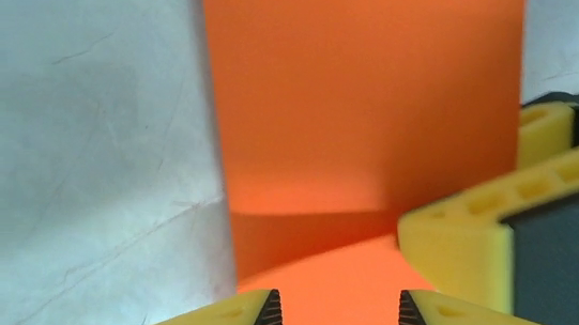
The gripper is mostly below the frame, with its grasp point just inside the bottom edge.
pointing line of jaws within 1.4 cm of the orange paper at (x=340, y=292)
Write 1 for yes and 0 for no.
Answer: 0
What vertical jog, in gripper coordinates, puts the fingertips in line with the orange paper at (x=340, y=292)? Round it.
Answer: down: 3 cm
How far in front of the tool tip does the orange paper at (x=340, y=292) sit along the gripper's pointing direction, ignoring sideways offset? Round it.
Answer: 4 cm
